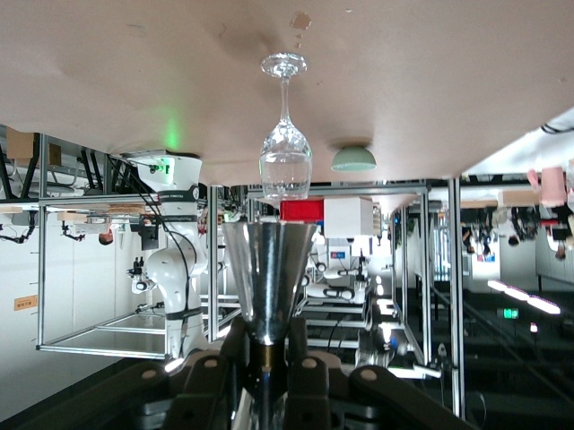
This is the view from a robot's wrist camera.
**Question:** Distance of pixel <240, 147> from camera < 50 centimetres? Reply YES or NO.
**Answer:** NO

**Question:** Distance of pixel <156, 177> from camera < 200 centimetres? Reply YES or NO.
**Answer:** YES

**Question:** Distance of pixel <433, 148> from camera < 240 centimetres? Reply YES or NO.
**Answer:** YES

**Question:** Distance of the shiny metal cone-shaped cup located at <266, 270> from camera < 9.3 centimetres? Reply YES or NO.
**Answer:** NO

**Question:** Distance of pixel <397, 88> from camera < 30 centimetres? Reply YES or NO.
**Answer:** NO

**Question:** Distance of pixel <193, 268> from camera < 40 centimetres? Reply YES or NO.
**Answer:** NO

